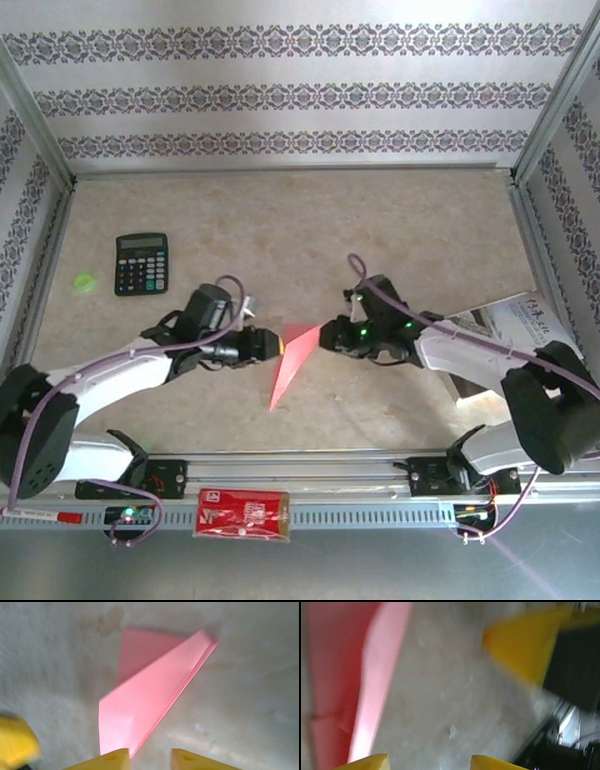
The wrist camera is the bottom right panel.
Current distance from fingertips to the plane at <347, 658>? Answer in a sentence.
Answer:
The gap from the gripper tips to the plane at <347, 658> is around 9.2 cm.
